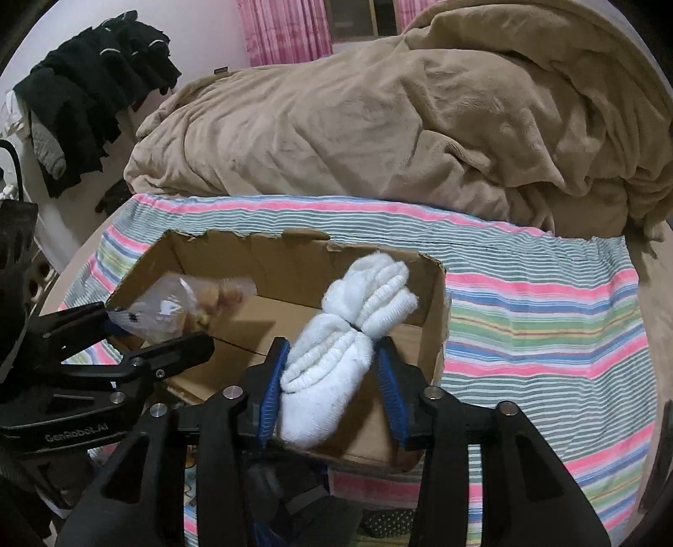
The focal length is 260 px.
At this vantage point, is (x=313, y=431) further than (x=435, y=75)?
No

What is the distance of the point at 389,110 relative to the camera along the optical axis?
238mm

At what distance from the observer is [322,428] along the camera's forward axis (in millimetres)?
87

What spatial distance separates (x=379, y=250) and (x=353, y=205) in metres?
0.135

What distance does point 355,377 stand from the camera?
0.096 metres

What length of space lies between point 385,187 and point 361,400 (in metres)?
0.217

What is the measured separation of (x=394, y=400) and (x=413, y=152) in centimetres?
24.9

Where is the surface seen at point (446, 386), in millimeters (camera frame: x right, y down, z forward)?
(80, 77, 156)

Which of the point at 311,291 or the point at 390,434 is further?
the point at 311,291

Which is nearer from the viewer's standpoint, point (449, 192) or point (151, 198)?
point (449, 192)

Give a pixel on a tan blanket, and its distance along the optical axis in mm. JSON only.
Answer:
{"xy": [399, 122], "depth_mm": 239}

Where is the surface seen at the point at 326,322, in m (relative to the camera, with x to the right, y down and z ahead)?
(-0.003, 0.021, 0.113)

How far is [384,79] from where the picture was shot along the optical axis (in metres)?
0.234

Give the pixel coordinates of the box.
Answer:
(433, 319)

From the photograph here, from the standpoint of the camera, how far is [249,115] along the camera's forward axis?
0.388 metres

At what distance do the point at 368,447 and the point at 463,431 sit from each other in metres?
0.104

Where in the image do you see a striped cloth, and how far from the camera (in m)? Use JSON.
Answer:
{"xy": [547, 319], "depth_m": 0.177}

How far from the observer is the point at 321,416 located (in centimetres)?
8.7

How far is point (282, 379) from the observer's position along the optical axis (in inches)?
3.73

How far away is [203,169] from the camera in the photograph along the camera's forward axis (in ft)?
1.296
